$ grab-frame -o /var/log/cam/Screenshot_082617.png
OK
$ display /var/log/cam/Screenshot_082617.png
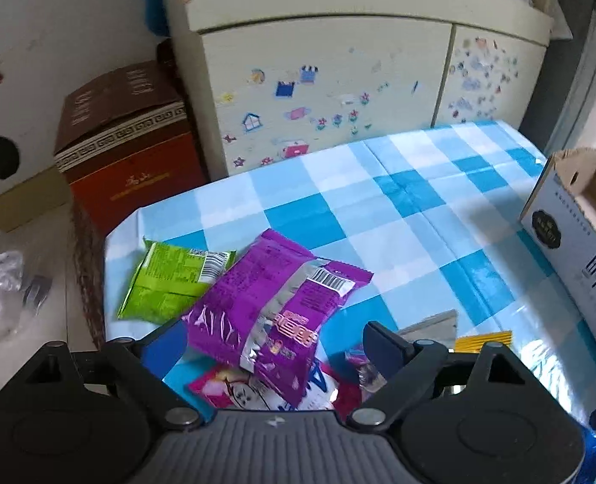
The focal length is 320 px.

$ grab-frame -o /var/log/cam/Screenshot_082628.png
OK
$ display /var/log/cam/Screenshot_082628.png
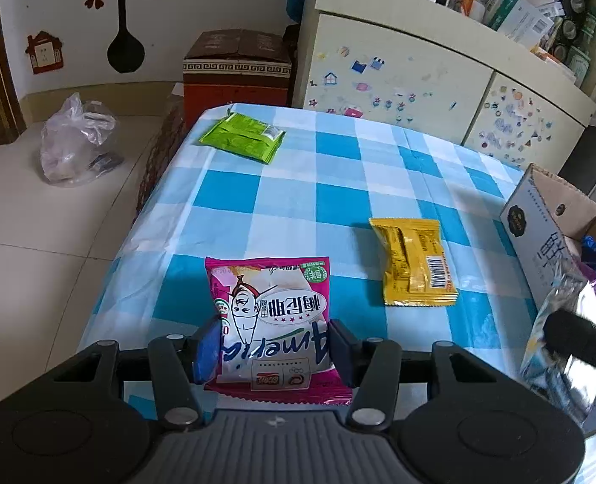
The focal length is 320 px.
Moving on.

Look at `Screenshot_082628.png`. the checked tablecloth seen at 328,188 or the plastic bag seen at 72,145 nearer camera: checked tablecloth
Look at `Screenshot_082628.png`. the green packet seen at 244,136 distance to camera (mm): 326
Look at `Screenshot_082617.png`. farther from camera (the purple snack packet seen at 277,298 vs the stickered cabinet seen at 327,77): stickered cabinet
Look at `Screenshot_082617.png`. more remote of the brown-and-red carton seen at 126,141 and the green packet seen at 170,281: brown-and-red carton
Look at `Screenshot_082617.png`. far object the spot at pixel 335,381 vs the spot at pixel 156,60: spot at pixel 156,60
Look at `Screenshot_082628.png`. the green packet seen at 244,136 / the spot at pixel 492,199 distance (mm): 319
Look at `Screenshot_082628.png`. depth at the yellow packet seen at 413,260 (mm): 231
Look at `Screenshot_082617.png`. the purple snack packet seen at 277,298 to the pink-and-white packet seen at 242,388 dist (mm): 57
